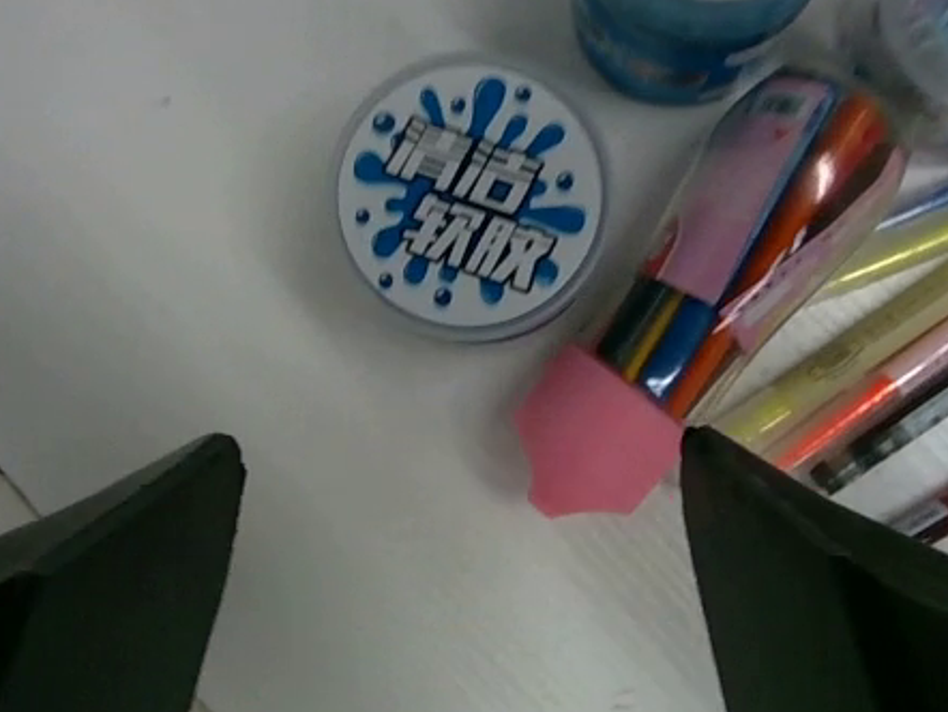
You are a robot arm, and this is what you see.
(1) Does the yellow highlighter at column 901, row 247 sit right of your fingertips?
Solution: yes
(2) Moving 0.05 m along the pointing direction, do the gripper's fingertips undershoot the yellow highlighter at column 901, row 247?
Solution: yes
